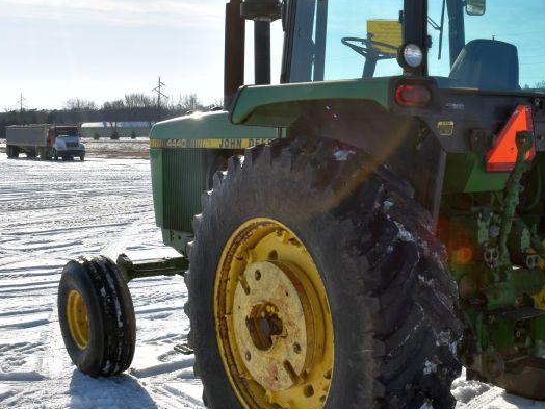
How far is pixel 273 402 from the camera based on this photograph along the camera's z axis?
10.5ft

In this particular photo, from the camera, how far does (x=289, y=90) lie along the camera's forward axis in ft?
10.2

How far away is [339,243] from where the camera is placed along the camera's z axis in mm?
2606

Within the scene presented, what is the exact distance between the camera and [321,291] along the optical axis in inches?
115

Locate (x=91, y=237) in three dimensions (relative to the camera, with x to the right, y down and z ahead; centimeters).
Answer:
(-241, 44, 1070)

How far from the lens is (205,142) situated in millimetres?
5049

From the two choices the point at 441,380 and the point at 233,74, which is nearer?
the point at 441,380

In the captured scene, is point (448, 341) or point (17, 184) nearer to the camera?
point (448, 341)

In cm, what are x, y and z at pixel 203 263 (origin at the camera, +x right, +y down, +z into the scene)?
(-29, 25, 333)

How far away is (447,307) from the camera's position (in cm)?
257

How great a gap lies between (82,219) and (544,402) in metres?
10.2

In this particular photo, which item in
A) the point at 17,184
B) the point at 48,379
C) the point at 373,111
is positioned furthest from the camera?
the point at 17,184

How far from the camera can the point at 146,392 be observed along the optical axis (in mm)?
4370

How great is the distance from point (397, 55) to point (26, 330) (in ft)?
13.0

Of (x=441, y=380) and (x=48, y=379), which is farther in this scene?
(x=48, y=379)

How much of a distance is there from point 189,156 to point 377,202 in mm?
2879

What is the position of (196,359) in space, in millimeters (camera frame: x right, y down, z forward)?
(-318, 655, 3339)

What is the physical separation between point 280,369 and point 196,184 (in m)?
2.41

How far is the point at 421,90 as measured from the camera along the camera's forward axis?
105 inches

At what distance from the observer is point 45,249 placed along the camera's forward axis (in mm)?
9789

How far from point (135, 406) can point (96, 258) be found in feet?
3.51

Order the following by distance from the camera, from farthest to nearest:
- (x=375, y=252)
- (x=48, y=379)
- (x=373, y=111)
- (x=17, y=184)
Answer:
(x=17, y=184) → (x=48, y=379) → (x=373, y=111) → (x=375, y=252)

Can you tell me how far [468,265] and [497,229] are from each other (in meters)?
0.21
